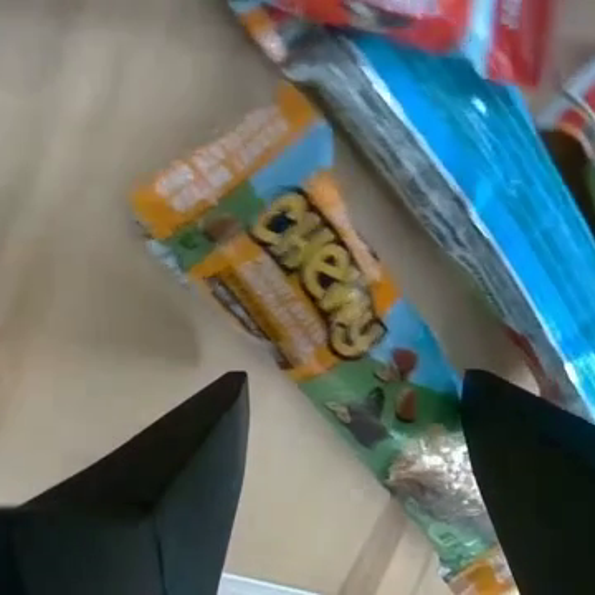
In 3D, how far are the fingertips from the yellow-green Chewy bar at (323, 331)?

about 0.6 inches

